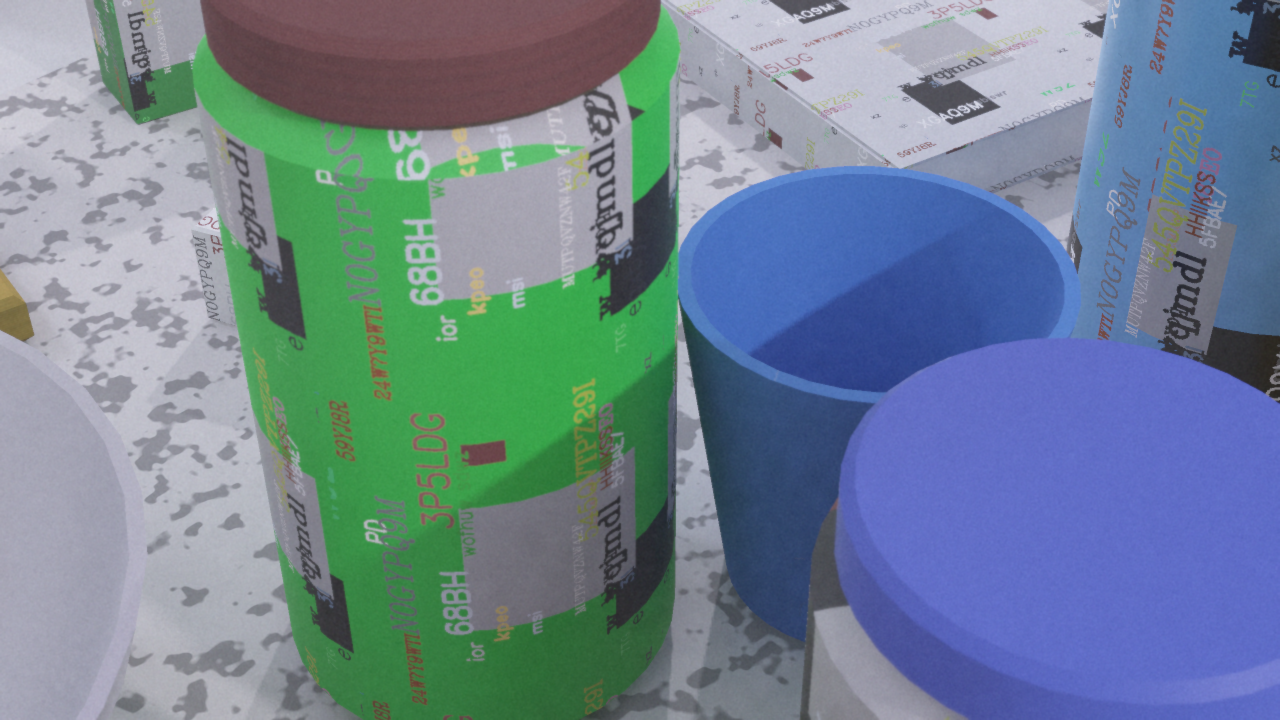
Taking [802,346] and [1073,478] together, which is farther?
[802,346]

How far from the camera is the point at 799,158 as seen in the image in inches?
20.20

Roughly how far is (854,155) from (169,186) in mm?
189

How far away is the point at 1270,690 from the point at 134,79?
15.37 inches

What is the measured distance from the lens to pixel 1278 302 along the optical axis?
0.39 metres

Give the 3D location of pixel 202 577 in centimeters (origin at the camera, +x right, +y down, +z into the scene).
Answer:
(-9.3, 4.6, 38.8)

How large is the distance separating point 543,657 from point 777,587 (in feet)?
0.18

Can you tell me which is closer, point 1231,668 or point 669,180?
point 1231,668

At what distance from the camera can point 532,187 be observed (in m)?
0.27

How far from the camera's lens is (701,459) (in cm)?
41.6

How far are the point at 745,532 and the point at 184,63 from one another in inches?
10.13

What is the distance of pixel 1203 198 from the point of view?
378mm

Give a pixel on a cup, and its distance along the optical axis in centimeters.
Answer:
[843,320], 38.8 centimeters

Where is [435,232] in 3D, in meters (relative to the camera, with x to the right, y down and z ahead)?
(-0.030, -0.019, 0.272)

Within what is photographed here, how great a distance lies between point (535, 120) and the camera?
270mm

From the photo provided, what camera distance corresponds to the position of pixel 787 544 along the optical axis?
35.2cm

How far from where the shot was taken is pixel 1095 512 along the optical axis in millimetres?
247
